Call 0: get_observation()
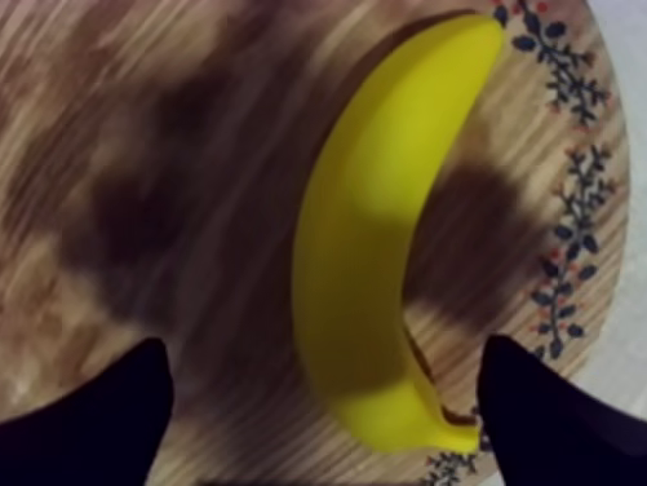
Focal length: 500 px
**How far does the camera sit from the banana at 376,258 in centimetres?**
12.4 cm

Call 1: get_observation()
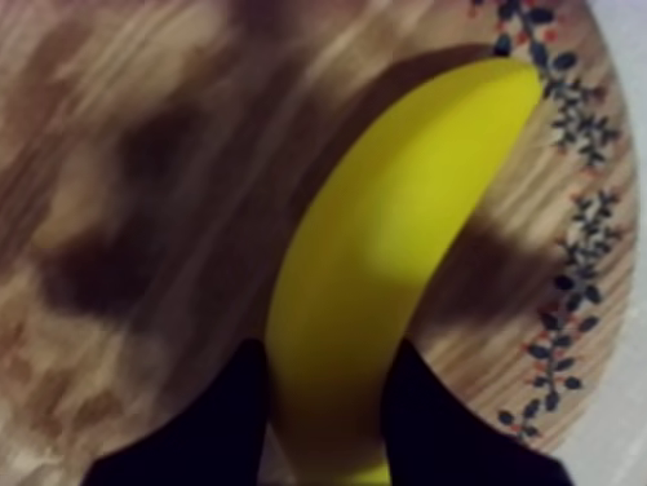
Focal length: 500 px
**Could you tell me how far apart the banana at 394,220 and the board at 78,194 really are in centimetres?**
9.3 cm

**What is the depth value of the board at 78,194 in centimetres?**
13.2 cm

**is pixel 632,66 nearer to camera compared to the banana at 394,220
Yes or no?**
no

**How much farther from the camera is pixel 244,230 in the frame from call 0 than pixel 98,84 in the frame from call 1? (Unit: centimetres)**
3.5 cm

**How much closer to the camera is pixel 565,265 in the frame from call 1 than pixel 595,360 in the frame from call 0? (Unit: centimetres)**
4.6 cm

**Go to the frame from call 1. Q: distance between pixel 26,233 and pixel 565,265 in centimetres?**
16.4 cm

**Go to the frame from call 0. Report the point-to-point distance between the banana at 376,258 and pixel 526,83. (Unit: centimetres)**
7.0 cm

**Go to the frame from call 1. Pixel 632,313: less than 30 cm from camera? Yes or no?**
yes

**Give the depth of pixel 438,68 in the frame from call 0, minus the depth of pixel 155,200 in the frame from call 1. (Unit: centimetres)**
-2.1 cm

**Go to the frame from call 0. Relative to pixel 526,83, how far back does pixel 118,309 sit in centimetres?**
3.1 cm

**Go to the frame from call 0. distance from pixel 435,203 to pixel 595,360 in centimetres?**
10.4 cm

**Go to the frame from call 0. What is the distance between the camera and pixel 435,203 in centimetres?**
15.1 cm

